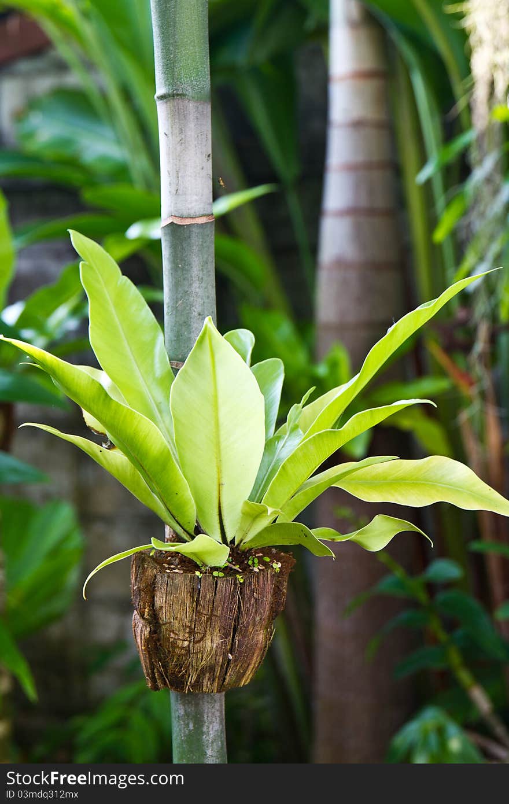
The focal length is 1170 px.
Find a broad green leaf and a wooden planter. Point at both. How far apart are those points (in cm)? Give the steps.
Broad green leaf: pixel (217, 431), depth ≈ 135.5 cm
Wooden planter: pixel (205, 620), depth ≈ 138.2 cm
Offset in the image plane ≈ 22.5 cm
Depth offset = 138.2 − 135.5 = 2.7 cm
Straight-line distance = √(offset in the image plane² + depth offset²) = √(22.5² + 2.7²) = 22.7 cm
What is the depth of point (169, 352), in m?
1.475
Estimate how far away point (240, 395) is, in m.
1.346
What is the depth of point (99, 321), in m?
1.432
